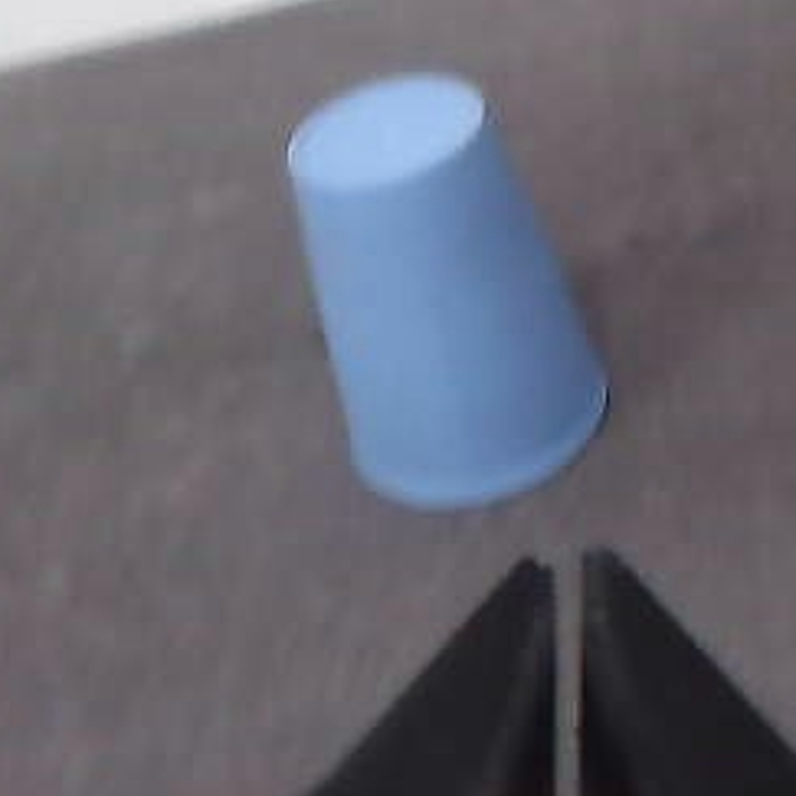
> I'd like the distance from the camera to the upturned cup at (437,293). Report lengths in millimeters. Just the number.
402
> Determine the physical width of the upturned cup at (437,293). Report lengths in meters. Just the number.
0.071
